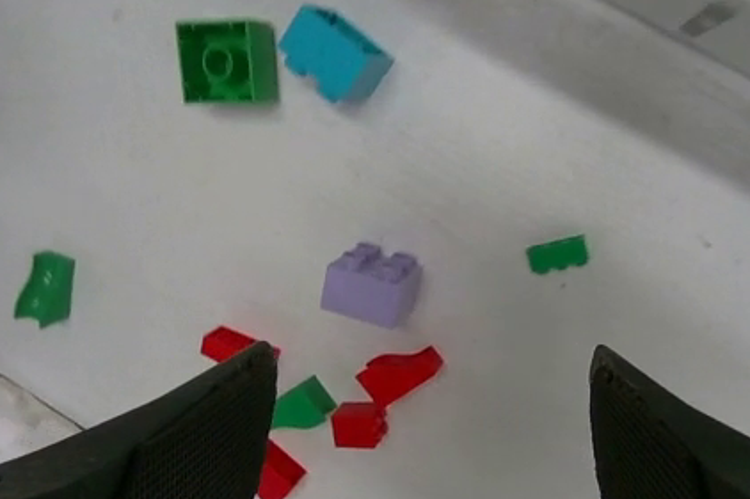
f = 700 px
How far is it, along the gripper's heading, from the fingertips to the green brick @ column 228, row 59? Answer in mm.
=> 165mm.
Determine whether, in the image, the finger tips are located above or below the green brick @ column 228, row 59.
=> Below.
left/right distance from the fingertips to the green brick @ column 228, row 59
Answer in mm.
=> Left: 88mm.
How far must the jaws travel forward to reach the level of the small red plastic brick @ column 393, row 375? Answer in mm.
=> 79mm.
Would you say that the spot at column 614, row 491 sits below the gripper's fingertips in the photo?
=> Yes.
